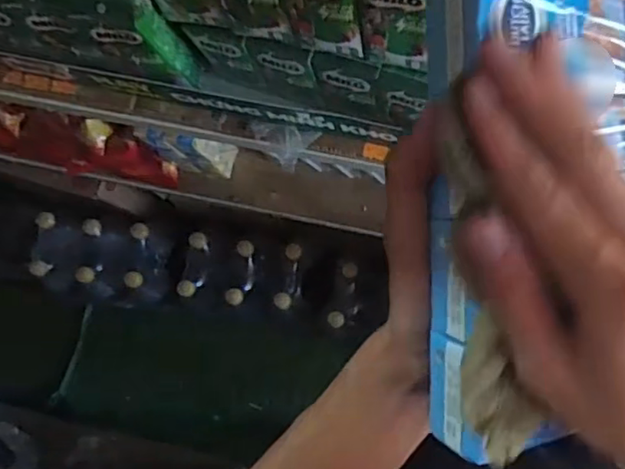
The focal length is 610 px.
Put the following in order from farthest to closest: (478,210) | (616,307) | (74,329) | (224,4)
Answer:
(74,329), (224,4), (478,210), (616,307)

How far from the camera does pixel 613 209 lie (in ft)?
0.633

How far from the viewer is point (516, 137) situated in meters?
0.199

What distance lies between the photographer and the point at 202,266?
125.6cm

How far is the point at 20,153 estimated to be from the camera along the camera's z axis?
3.233 ft

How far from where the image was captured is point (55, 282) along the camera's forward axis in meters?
1.313

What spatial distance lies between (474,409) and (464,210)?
82mm

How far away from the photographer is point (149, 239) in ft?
4.104

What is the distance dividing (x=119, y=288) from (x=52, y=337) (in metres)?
0.347

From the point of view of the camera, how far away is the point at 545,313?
20.5 centimetres

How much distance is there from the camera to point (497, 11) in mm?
225

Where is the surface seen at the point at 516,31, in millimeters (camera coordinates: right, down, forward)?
(81, -79, 230)

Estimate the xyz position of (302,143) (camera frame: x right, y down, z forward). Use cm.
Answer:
(-0.5, -7.6, 51.9)

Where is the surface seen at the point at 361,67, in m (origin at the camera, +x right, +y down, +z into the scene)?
(0.037, -0.116, 0.429)

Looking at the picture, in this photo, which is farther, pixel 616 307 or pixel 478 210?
pixel 478 210

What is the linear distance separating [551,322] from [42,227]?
125.2 centimetres

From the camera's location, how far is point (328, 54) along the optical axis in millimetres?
426

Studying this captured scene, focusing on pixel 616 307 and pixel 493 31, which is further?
pixel 493 31

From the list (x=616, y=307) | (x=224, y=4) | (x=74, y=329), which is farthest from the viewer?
(x=74, y=329)

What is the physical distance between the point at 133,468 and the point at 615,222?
1293 mm

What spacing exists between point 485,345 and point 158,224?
1.100m

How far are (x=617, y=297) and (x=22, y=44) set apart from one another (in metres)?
0.470

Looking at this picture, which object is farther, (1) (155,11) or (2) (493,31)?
(1) (155,11)
